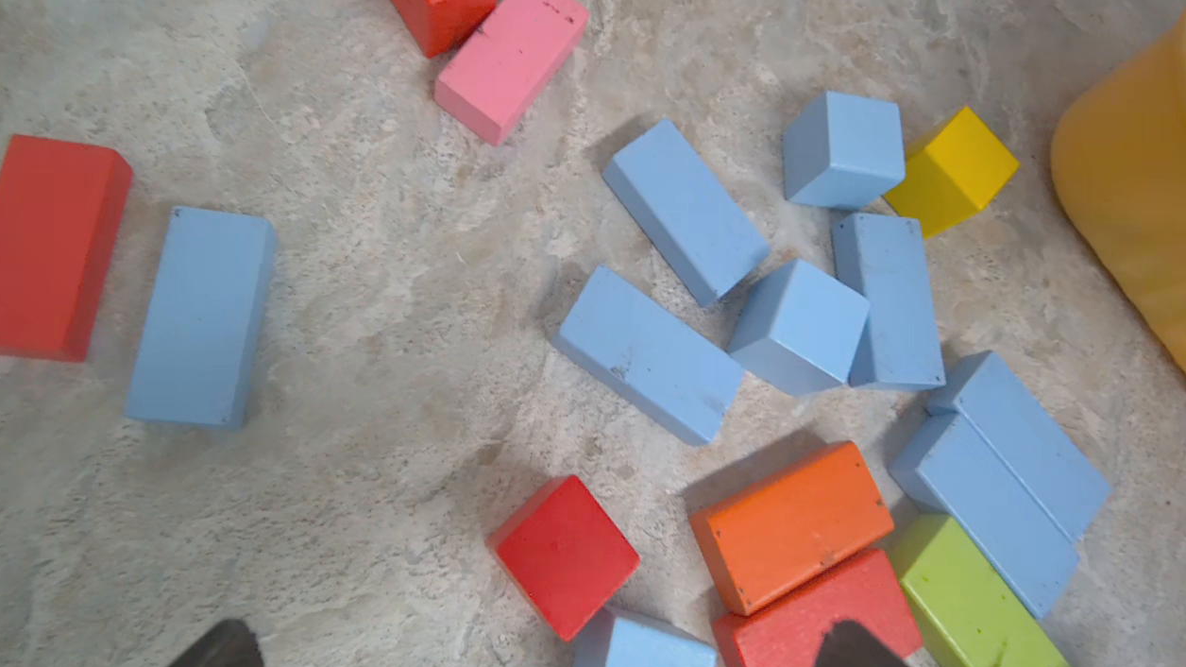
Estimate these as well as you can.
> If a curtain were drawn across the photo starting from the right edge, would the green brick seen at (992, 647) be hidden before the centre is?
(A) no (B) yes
B
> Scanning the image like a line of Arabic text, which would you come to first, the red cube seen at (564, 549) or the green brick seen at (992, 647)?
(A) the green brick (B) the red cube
A
